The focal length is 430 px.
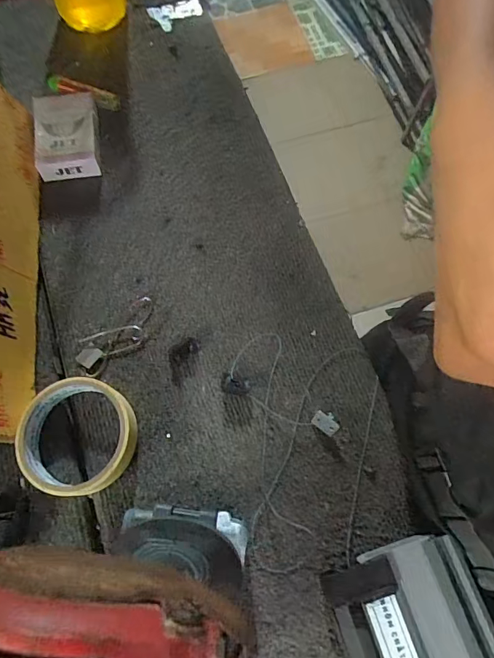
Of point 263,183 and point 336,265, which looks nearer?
point 263,183

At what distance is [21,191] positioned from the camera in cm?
39.6

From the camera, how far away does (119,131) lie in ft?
1.457

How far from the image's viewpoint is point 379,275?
5.485ft

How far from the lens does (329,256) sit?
1691 mm

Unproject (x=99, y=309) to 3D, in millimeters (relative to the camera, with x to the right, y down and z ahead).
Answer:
(-133, -18, 385)

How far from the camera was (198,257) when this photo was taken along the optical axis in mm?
409

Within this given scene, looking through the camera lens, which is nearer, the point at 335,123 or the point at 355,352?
the point at 355,352

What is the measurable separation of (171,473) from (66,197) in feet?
0.925

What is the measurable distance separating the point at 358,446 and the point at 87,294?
273mm

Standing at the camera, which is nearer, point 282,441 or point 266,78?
point 282,441

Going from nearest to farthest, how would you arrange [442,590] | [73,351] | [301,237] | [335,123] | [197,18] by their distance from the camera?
[442,590] < [73,351] < [301,237] < [197,18] < [335,123]

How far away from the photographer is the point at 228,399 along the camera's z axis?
1.188 feet

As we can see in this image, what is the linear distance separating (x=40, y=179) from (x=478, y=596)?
0.505 m

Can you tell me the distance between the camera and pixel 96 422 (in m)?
0.351

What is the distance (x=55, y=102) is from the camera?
17.11 inches

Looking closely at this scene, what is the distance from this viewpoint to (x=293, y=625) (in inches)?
11.98

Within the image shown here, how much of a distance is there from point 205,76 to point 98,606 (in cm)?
52.1

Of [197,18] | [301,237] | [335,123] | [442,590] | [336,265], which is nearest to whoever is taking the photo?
[442,590]

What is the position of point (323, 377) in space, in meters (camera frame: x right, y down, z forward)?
(0.067, 0.042, 0.374)

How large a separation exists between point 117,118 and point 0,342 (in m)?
0.260

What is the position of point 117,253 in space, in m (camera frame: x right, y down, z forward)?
(-0.122, -0.071, 0.404)

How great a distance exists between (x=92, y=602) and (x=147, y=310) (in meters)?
0.336
